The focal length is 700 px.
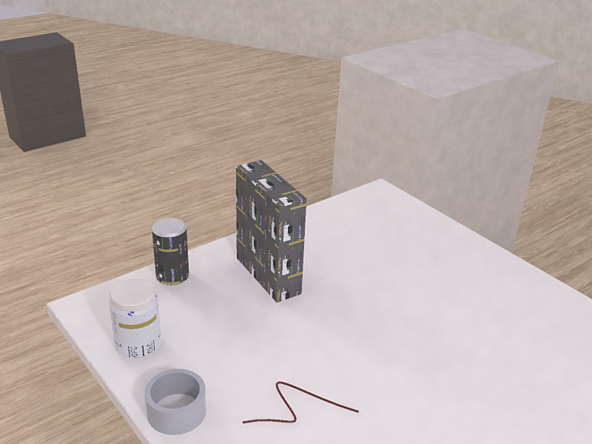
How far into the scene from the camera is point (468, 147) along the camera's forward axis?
2260 millimetres

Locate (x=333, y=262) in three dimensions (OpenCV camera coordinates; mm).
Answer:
(79, 85, 1471)

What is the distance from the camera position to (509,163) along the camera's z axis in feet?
8.098

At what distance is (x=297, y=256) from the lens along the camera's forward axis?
4.319 ft

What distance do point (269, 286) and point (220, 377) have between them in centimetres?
24.0

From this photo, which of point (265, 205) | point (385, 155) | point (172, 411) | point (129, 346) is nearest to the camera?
point (172, 411)

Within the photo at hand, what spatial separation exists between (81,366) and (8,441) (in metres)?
0.324

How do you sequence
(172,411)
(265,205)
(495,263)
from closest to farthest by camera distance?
(172,411) < (265,205) < (495,263)

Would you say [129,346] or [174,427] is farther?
[129,346]

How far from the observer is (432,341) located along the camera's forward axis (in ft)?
4.174

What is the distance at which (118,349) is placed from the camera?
3.956 feet

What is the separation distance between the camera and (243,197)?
135.8cm

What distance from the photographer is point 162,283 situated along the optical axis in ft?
4.525

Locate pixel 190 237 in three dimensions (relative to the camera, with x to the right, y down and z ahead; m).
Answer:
(-0.430, 0.062, 2.848)

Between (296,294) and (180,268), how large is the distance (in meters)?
0.233

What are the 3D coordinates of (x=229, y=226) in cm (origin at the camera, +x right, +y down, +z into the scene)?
(-28.1, 1.7, 293.0)

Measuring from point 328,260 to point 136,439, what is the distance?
2.933 ft

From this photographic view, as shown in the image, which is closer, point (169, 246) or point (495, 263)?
point (169, 246)

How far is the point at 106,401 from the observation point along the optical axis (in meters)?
2.087

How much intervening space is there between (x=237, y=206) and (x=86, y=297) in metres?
0.339

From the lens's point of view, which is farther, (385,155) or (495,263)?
(385,155)

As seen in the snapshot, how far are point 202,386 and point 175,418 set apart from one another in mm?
66

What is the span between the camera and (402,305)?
1358mm
